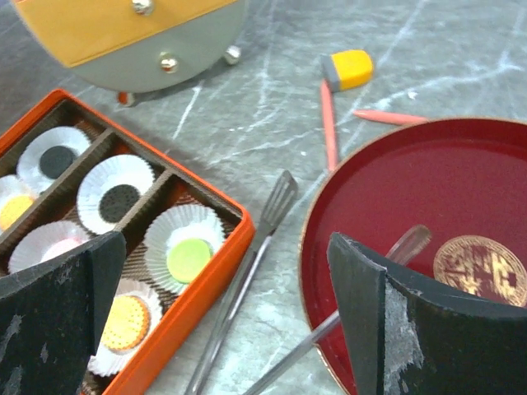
Prompt: Camera's-eye view: which sideways move, left or right, would risk hitting the green cookie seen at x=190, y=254? Answer in JSON.
Response: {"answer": "left"}

Prompt: To blur out the part of the orange box seen at x=178, y=187 for privacy, which half of the image should I blur, left or right? Answer in JSON.
Response: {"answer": "left"}

